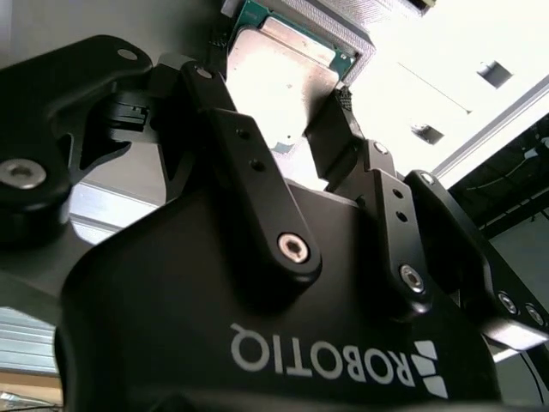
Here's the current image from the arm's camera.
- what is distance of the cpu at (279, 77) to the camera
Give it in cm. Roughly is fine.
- 14cm
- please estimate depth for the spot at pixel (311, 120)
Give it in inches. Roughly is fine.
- 7in
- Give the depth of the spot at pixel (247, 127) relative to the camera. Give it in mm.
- 96mm
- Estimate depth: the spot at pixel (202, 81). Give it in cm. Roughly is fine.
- 11cm
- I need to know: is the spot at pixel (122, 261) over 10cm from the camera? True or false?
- false
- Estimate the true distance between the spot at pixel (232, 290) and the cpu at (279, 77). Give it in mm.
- 102mm
